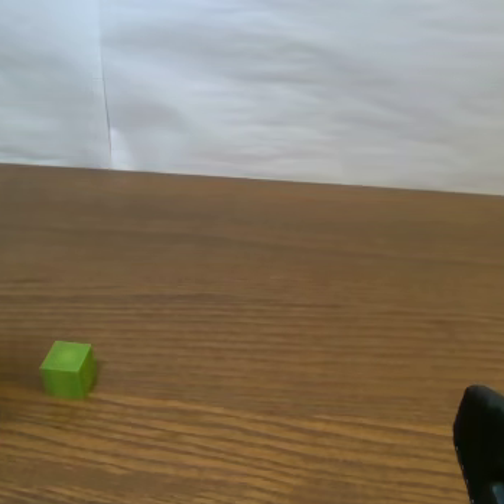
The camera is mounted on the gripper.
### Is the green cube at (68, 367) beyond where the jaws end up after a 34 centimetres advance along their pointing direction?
no

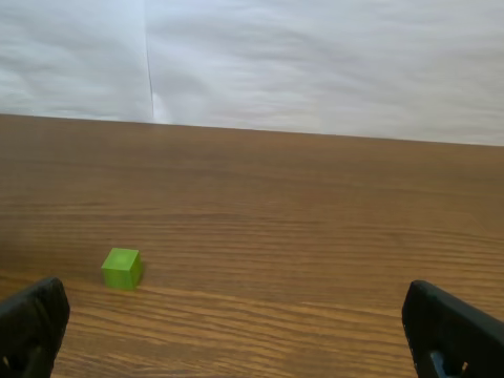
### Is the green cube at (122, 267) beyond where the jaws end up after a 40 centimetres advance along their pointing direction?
no

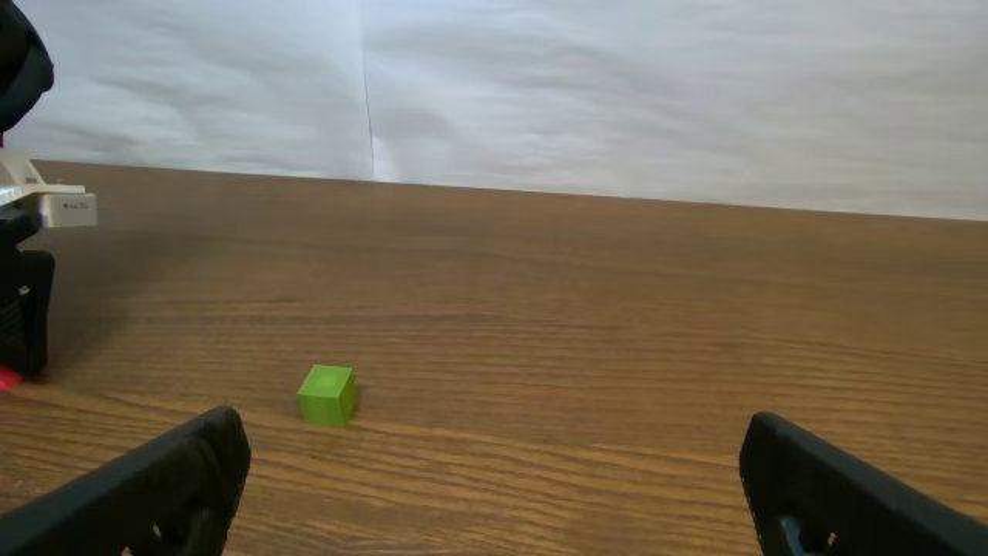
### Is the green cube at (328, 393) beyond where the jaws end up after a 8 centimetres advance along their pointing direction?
yes

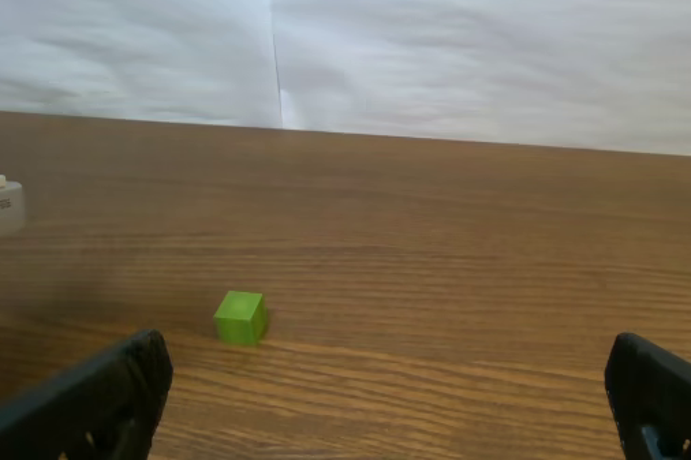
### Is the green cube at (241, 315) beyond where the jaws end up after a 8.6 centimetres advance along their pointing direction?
yes

